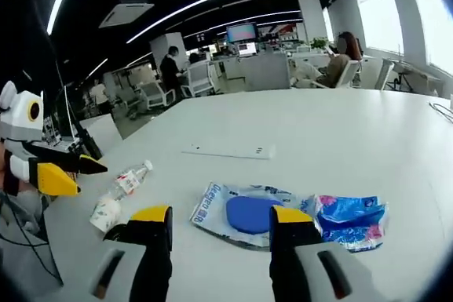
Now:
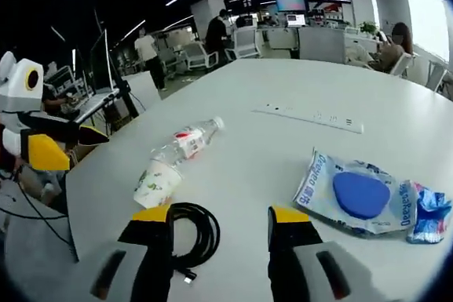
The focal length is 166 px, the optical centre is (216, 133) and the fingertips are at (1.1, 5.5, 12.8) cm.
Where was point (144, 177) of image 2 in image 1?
[95, 207]
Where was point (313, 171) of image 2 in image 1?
[206, 197]
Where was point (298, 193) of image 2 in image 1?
[193, 214]
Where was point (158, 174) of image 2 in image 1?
[104, 205]
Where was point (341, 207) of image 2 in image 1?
[231, 224]
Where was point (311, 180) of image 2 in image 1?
[204, 204]
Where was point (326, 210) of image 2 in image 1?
[215, 227]
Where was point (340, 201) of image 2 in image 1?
[229, 220]
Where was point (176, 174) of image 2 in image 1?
[117, 205]
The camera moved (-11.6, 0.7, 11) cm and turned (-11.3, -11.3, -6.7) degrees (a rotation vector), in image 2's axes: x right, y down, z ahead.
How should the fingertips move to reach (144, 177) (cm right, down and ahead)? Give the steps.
In image 1: (95, 207)
Lens distortion: too large to triangulate
Depth ≈ 24.9 cm
Right of the camera ≈ -12.1 cm
Down from the camera ≈ 7.4 cm
From the fingertips = (right, down, depth) − fingertips = (-12.1, 7.4, 24.9) − (1.1, 5.5, 12.8) = (-13.2, 1.9, 12.1) cm
Between the fingers? no
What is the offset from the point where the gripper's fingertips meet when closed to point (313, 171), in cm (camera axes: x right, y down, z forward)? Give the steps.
In image 1: (206, 197)
Lens distortion: too large to triangulate
Depth ≈ 21.8 cm
Right of the camera ≈ 14.8 cm
Down from the camera ≈ 5.9 cm
From the fingertips = (right, down, depth) − fingertips = (14.8, 5.9, 21.8) − (1.1, 5.5, 12.8) = (13.7, 0.4, 9.0) cm
Between the fingers? no
